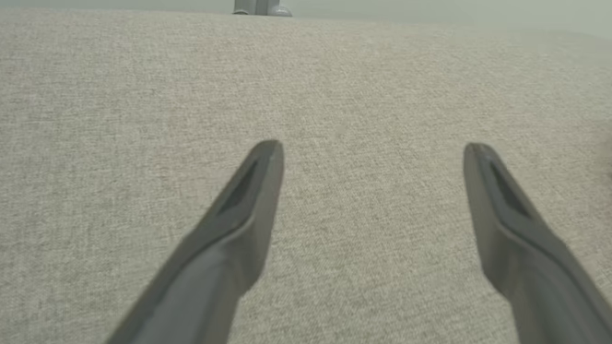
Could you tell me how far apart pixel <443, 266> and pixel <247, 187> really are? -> 12.2 centimetres
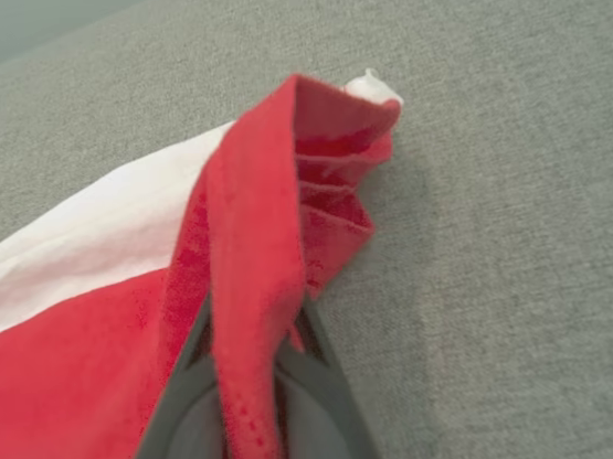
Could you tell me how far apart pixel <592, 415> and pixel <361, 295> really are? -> 5.8 centimetres
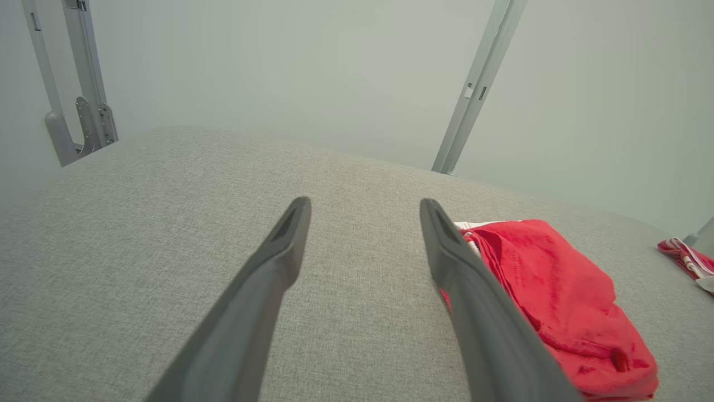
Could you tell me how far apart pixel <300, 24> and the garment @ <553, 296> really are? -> 71.4 centimetres
